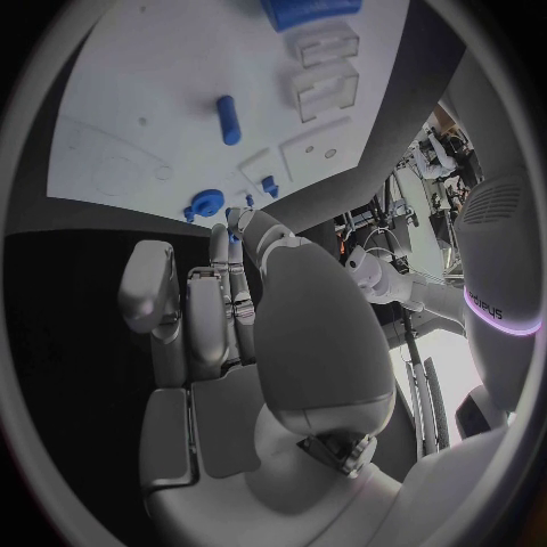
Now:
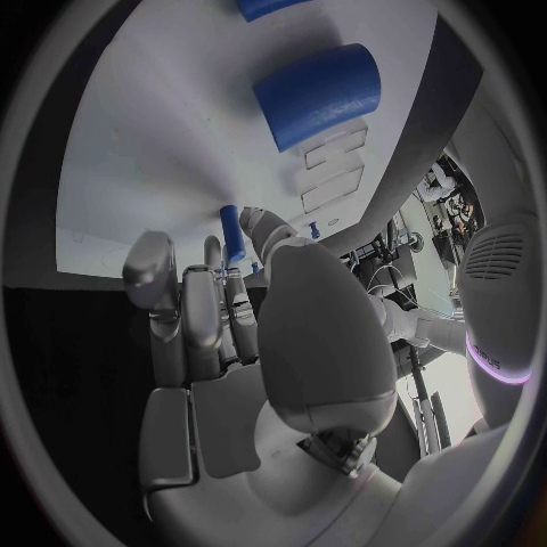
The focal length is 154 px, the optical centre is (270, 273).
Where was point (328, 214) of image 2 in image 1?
[325, 140]
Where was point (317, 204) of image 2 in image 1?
[314, 114]
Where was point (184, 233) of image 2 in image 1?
[181, 130]
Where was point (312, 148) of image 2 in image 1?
[308, 45]
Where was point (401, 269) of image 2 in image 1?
[397, 237]
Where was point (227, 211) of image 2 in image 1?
[226, 100]
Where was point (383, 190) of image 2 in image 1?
[380, 130]
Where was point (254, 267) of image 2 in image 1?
[249, 197]
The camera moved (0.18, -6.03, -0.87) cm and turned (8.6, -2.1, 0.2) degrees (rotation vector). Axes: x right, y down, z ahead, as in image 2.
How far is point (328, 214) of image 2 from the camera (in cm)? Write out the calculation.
Same point in image 1: (325, 140)
Lens distortion: too large to triangulate
Depth ≈ 22.6 cm
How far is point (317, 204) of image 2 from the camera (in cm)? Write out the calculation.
Same point in image 1: (314, 114)
Lens distortion: too large to triangulate
Depth ≈ 15.8 cm
